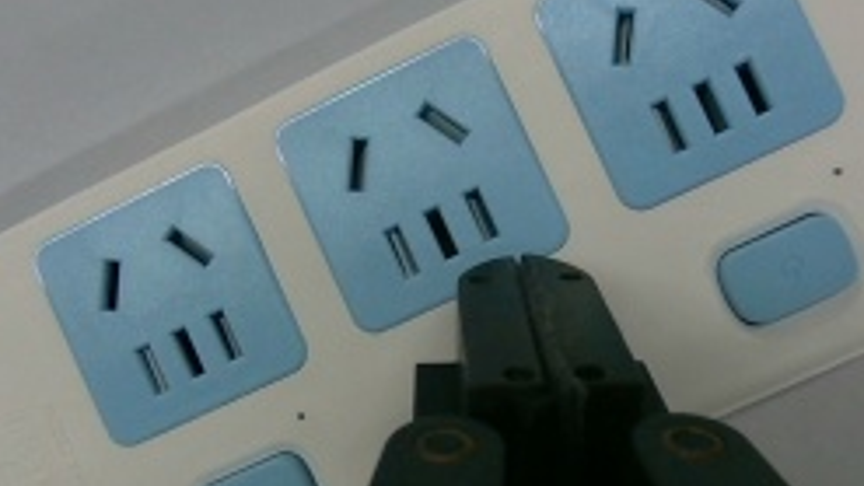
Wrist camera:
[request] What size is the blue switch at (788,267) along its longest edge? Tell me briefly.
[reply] The true length of the blue switch at (788,267), not its pixel size, is 0.7 in.
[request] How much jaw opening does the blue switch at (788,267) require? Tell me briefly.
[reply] The real width of the blue switch at (788,267) is roughly 0.5 in.
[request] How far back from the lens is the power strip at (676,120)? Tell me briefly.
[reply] The z-distance from the camera to the power strip at (676,120) is 4.2 in.
